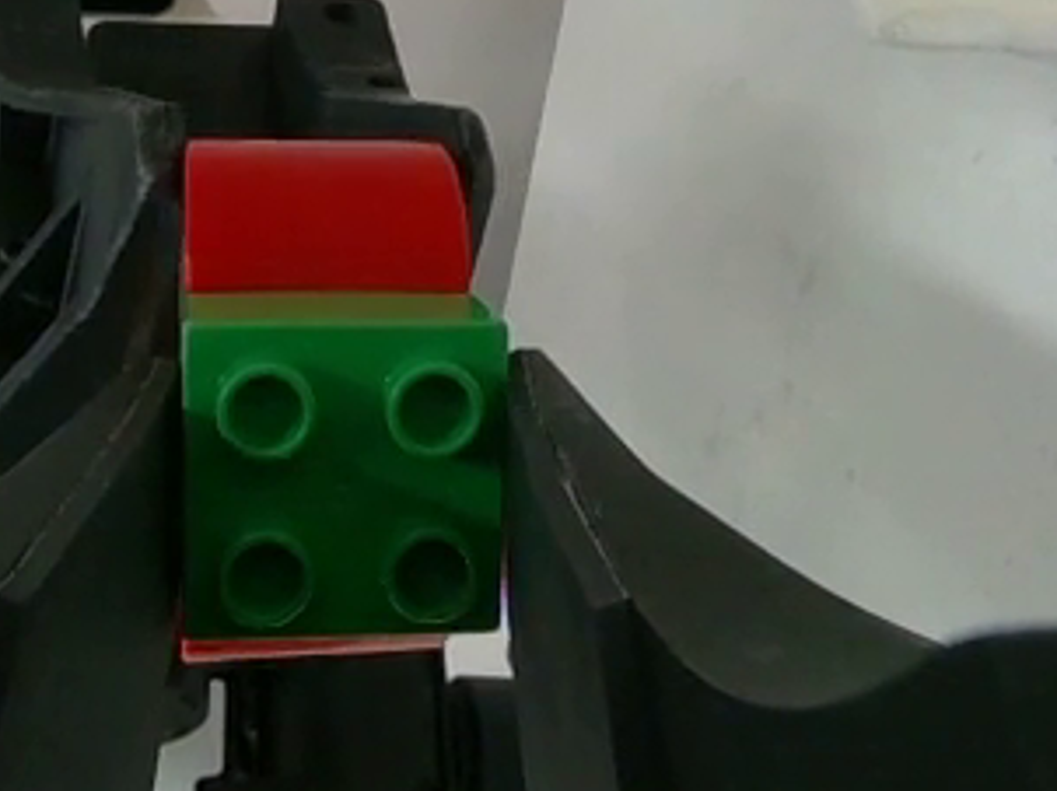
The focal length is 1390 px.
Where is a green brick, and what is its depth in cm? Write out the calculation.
Location: (344, 418)
Edge pixels: (344, 295), (344, 635)
Size in the image = 635 − 295 = 340 px
Actual size ≈ 3.2 cm
Distance from the camera = focal length × actual size ÷ size in the image = 1390 × 3.2 ÷ 340 = 13.1 cm
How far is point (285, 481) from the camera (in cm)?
12.7
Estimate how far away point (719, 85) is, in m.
0.51
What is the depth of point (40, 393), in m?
0.20
